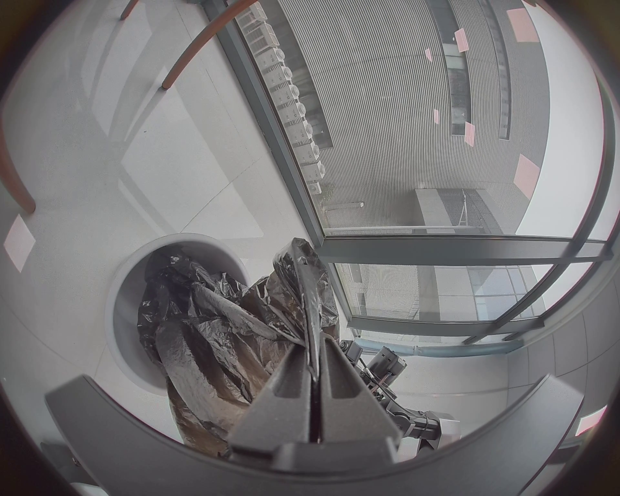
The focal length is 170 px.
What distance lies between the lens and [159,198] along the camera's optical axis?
0.962ft

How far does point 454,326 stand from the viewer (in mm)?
1574

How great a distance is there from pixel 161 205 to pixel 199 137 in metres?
0.23

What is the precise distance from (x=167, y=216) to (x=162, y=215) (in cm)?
1.1

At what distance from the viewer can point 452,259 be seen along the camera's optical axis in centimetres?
75.9

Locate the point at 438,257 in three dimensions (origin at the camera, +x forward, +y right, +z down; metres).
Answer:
(0.798, 0.710, 0.050)

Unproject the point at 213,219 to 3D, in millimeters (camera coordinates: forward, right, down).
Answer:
(446, -287, -86)

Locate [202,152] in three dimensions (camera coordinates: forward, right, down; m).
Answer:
(0.386, -0.308, -0.272)

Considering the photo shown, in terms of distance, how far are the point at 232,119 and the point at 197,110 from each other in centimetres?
14.6

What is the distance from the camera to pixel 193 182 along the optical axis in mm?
375

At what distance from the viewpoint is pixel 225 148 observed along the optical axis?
1.505ft

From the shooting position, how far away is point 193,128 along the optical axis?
1.115ft

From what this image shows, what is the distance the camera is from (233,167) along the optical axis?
19.86 inches

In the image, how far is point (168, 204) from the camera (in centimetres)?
31.7

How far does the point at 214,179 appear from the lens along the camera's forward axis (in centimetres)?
43.9
